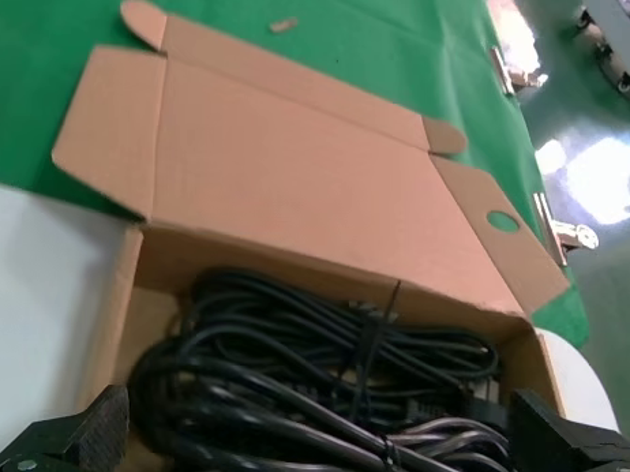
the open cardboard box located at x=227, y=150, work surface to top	0.049 m
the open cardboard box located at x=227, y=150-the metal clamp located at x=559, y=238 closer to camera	The open cardboard box
